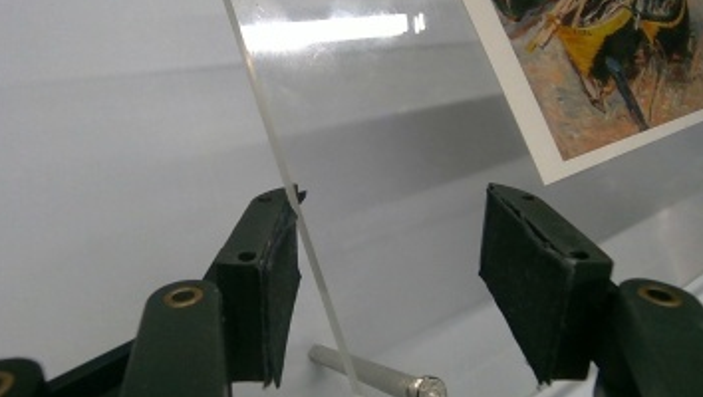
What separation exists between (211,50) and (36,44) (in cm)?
8.4

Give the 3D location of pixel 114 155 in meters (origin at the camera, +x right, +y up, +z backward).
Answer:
(-0.101, 0.018, -0.182)

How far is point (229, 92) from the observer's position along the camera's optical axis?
225mm

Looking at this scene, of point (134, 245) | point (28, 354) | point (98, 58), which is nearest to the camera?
point (28, 354)

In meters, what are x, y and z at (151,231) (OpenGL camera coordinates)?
(-0.077, -0.013, -0.165)

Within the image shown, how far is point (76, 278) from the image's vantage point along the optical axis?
14.7 centimetres

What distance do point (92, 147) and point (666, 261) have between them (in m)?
0.29

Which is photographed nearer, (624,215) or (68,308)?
(68,308)

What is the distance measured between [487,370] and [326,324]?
0.210 feet

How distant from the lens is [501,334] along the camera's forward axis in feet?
0.58

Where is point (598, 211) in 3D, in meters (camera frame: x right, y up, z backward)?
(0.137, -0.007, -0.240)

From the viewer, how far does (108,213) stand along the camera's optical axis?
0.17 meters

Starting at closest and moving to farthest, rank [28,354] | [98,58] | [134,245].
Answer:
[28,354] → [134,245] → [98,58]

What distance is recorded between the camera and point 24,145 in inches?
6.83

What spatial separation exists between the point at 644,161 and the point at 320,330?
25.0cm

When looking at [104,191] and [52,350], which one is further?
[104,191]

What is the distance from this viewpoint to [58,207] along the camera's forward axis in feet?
0.53

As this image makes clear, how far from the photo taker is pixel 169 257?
160mm

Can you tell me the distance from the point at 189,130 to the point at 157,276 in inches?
3.04

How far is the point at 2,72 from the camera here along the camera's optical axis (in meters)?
0.19

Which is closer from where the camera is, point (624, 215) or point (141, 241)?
point (141, 241)

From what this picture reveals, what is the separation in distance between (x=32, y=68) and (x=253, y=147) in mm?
111

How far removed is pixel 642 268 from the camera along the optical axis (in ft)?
0.72
